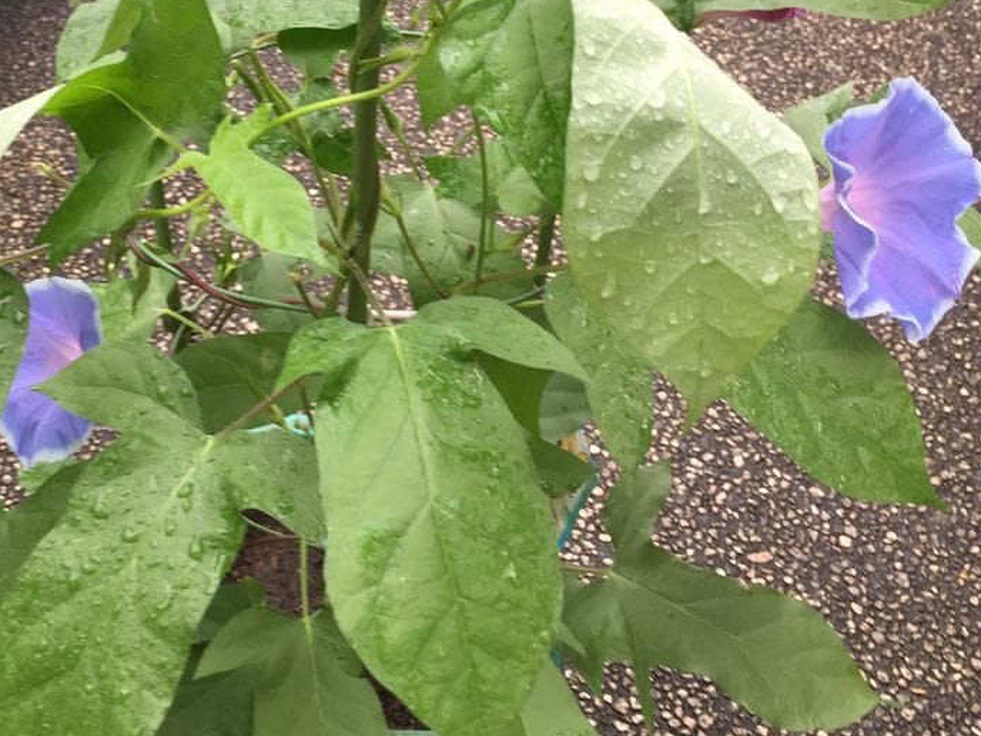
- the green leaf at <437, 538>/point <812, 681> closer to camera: the green leaf at <437, 538>
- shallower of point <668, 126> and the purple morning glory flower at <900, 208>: point <668, 126>
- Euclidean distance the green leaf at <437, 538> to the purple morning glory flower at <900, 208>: 24.4 cm
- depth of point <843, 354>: 84.6 cm
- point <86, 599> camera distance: 77.0 cm
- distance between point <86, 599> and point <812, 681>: 38.4 cm
